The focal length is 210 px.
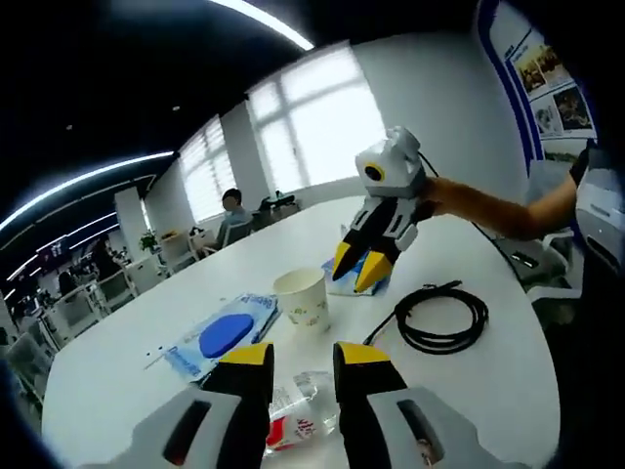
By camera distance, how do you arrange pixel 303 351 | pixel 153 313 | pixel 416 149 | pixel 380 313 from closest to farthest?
pixel 416 149
pixel 303 351
pixel 380 313
pixel 153 313

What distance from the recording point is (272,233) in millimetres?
1118

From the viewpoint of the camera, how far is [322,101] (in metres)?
2.047

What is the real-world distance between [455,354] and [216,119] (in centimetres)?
412.9

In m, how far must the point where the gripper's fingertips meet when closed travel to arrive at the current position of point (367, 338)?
0.148

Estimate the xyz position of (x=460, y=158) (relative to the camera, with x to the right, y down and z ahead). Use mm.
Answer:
(1572, -930, 1556)

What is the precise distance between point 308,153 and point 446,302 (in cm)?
254.2

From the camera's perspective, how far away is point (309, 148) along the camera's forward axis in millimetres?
2399

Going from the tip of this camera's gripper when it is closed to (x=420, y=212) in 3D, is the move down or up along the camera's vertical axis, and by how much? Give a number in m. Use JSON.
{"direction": "up", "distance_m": 0.096}

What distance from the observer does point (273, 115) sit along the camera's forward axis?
2.429 metres

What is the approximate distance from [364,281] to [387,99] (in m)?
2.361

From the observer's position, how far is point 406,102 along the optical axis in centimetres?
160.5

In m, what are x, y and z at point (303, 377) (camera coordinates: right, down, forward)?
(-0.006, 0.151, 0.209)

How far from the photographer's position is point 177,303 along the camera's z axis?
51.3cm

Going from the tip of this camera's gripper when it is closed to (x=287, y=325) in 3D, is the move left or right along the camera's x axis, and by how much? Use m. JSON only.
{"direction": "left", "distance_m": 0.031}

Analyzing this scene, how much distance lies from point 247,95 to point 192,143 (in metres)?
1.803

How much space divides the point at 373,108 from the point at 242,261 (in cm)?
215.2

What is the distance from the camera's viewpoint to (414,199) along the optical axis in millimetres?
220

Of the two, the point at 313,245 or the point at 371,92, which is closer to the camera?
the point at 313,245

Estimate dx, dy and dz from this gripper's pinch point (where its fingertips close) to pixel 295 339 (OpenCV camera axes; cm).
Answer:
(-1.6, 8.2, 15.8)

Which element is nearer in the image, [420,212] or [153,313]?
[420,212]

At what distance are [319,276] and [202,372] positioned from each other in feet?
0.737

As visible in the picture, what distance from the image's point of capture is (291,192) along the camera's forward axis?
9.031ft

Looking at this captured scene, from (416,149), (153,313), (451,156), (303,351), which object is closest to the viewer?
(416,149)

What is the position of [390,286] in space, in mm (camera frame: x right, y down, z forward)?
(144, 67, 341)

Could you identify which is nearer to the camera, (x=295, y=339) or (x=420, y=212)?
(x=420, y=212)

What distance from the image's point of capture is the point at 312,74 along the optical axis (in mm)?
1932
